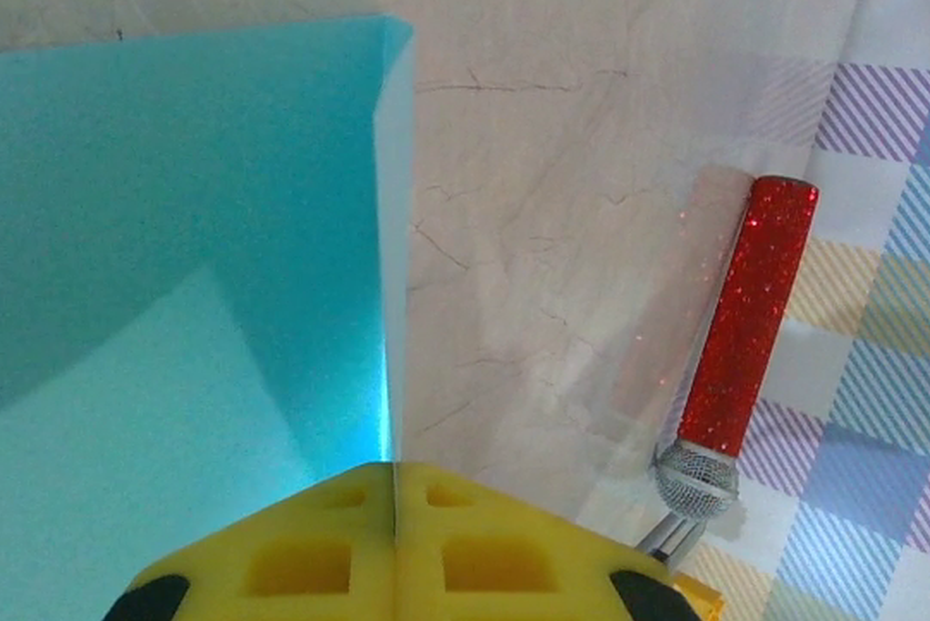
To face the paper located at 133,293 head-on, the hand should translate 4.2 centimeters to the left and 1.7 centimeters up.
In this image, the red glittery cylinder located at 774,229 sits on the gripper's right.
The gripper's remaining advance to be level with the red glittery cylinder located at 774,229 is 33.0 centimeters.
Depth-wise, along the approach, the paper located at 133,293 lies in front of the fingers by 2.7 centimeters.
